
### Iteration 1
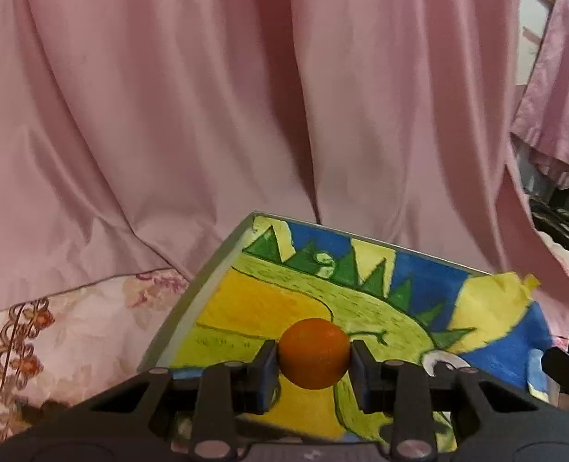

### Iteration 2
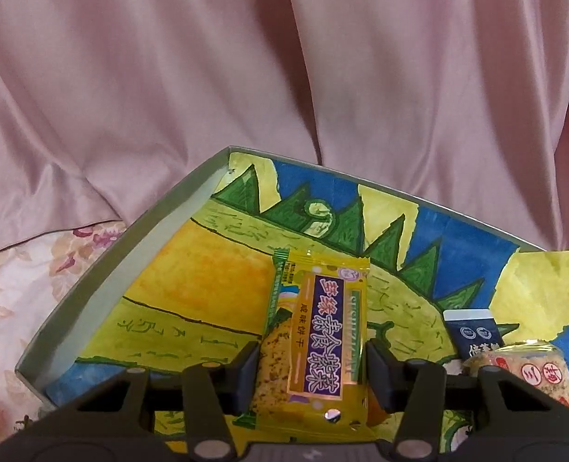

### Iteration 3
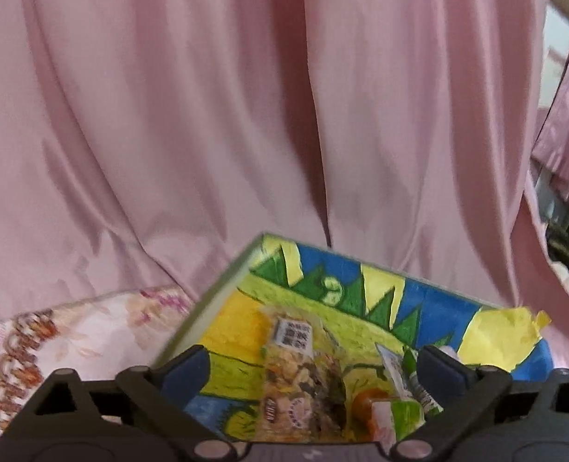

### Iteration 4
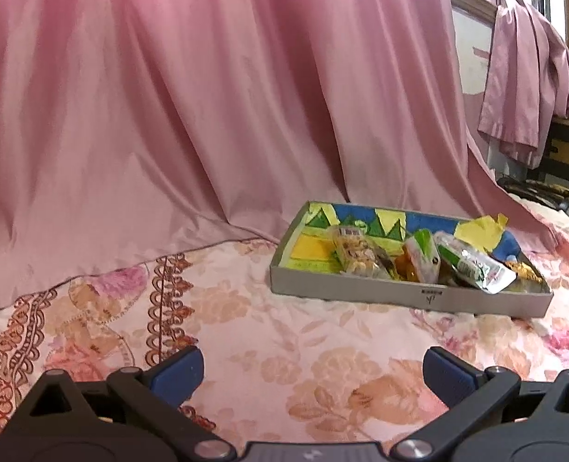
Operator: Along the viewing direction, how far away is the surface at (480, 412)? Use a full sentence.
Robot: By my estimate, the surface at (480, 412) is 6 centimeters from the camera.
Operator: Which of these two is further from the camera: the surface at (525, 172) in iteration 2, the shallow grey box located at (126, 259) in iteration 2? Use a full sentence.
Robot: Checking the surface at (525, 172) in iteration 2 against the shallow grey box located at (126, 259) in iteration 2, the farther from the camera turns out to be the surface at (525, 172) in iteration 2.
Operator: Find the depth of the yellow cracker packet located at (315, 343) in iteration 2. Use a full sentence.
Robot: Along the camera's viewing axis, the yellow cracker packet located at (315, 343) in iteration 2 is 14 centimeters out.
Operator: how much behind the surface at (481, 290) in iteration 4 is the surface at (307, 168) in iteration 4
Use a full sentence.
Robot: The camera's distance to the surface at (307, 168) in iteration 4 is greater than its distance to the surface at (481, 290) in iteration 4 by 29 centimeters.
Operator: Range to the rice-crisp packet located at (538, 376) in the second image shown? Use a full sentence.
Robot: Relative to the camera, the rice-crisp packet located at (538, 376) in the second image shown sits at a depth of 15 centimeters.
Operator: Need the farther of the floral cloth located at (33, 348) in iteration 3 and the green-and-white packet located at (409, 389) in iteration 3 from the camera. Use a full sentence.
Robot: Of the floral cloth located at (33, 348) in iteration 3 and the green-and-white packet located at (409, 389) in iteration 3, the one farther from the camera is the floral cloth.
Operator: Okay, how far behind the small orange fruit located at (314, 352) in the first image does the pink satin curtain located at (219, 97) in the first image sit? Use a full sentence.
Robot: Behind the small orange fruit located at (314, 352) in the first image, at a greater camera distance, sits the pink satin curtain located at (219, 97) in the first image, by 22 centimeters.
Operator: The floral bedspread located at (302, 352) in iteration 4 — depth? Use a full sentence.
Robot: Relative to the camera, the floral bedspread located at (302, 352) in iteration 4 sits at a depth of 30 centimeters.
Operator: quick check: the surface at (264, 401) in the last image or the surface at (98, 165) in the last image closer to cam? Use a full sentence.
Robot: Of the surface at (264, 401) in the last image and the surface at (98, 165) in the last image, the camera is closer to the surface at (264, 401) in the last image.
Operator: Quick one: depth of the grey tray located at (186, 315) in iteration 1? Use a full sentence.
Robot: Measured from the camera, the grey tray located at (186, 315) in iteration 1 is 27 centimeters away.
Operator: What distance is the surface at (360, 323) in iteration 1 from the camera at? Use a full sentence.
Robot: Seen from the camera, the surface at (360, 323) in iteration 1 lies at a depth of 32 centimeters.
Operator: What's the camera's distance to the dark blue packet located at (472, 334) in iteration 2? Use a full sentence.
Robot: The dark blue packet located at (472, 334) in iteration 2 is at a depth of 20 centimeters.
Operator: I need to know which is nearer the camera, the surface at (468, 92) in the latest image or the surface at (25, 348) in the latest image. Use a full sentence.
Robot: Between the surface at (468, 92) in the latest image and the surface at (25, 348) in the latest image, the one more in the foreground is the surface at (25, 348) in the latest image.
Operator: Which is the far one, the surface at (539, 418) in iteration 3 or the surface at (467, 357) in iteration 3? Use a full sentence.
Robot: Seen from the camera, of the surface at (539, 418) in iteration 3 and the surface at (467, 357) in iteration 3 the further one is the surface at (467, 357) in iteration 3.
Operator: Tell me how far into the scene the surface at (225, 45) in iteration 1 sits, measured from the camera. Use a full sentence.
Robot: The depth of the surface at (225, 45) in iteration 1 is 34 centimeters.
